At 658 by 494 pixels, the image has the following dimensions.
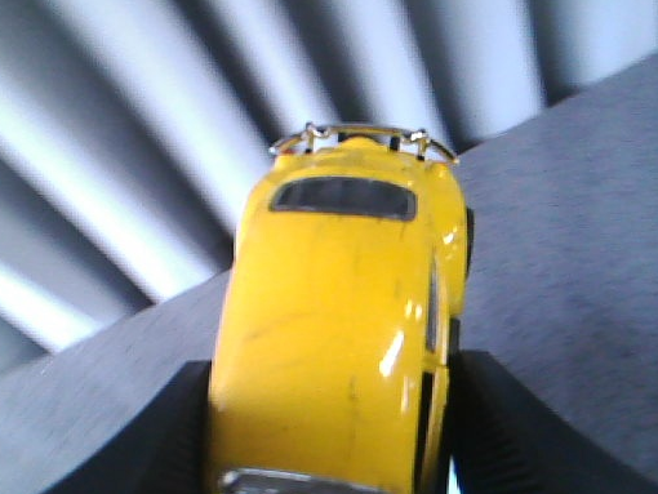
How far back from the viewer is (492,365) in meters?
0.107

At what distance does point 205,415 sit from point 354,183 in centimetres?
4.3

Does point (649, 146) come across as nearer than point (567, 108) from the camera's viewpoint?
Yes

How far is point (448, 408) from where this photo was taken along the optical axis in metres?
0.113

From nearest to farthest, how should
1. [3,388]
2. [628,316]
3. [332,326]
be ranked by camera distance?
[332,326] < [628,316] < [3,388]

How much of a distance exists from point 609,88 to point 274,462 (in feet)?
1.786

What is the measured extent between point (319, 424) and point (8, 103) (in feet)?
1.264

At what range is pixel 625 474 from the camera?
75 millimetres

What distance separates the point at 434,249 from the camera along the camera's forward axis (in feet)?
0.340

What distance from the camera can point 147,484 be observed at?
78mm

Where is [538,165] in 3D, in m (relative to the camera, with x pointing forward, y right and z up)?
(0.516, 0.173, 0.067)

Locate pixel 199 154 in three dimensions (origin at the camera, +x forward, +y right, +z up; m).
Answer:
(0.479, -0.097, 0.070)

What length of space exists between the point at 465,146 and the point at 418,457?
18.76 inches

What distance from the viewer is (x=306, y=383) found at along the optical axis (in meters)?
0.092

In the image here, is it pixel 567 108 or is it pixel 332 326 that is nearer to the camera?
pixel 332 326

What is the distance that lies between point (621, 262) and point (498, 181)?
12.3 centimetres

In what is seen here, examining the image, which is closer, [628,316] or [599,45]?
[628,316]

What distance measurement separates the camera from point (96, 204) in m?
0.475

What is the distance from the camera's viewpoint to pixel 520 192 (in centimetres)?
50.5

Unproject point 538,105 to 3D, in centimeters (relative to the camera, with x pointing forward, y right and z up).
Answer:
(54.0, 18.1, 12.3)

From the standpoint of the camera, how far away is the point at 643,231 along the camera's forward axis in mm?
447

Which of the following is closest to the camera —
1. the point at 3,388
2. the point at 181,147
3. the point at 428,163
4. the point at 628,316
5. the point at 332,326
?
the point at 332,326

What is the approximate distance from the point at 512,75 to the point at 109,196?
325mm
